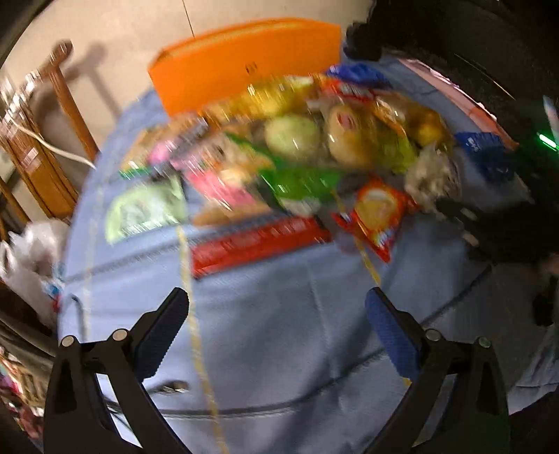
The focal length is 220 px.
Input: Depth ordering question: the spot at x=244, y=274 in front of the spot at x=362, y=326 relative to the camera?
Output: no
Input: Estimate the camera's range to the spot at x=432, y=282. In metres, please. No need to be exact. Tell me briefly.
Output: Somewhere near 0.16 m.
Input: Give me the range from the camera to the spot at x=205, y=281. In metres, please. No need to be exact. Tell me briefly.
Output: That's 0.18 m.
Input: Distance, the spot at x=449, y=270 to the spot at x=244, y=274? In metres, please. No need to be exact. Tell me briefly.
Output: About 0.20 m apart.
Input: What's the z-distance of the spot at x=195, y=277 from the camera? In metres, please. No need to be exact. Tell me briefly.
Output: Roughly 0.18 m.
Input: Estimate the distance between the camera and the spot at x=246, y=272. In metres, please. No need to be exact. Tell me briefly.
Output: 0.18 m, roughly.
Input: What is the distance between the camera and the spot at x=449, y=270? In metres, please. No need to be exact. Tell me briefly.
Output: 0.16 m.
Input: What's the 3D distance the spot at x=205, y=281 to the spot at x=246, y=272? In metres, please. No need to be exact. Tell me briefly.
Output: approx 0.04 m
